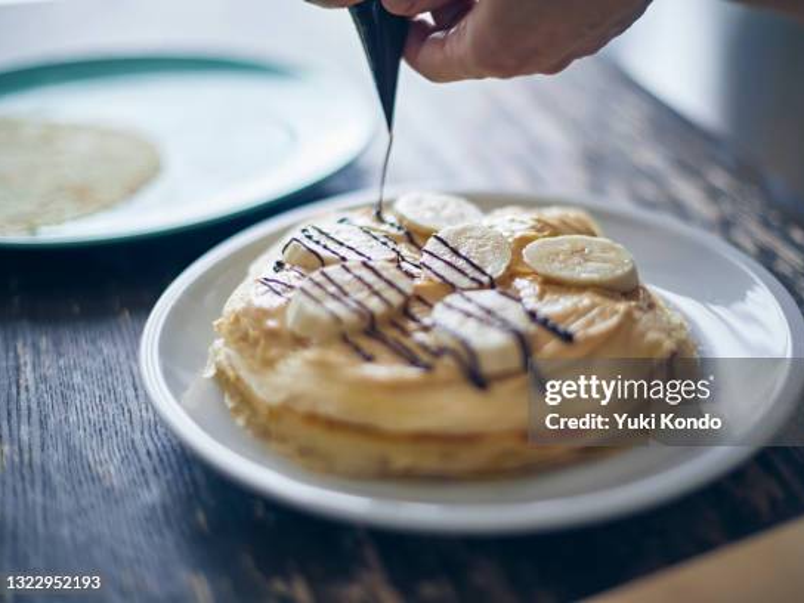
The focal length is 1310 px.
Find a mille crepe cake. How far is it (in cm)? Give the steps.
Pixel: (427, 331)
Opposite edges: (215, 371), (653, 296)
Span in the image = sqrt((653 - 215)^2 + (371 - 296)^2) = 444 px
True span: about 16.3 cm
Distance = focal length * true span / span in the image = 1310 * 16.3 / 444 = 48.1 cm
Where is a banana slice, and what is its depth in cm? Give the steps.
Pixel: (346, 299)
Opposite edges: (287, 318), (410, 278)
Span in the image = sqrt((410 - 287)^2 + (318 - 278)^2) = 129 px
True span: about 4.8 cm
Distance = focal length * true span / span in the image = 1310 * 4.8 / 129 = 48.7 cm
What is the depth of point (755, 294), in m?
0.535
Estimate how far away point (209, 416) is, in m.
0.477
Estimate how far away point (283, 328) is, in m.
0.483
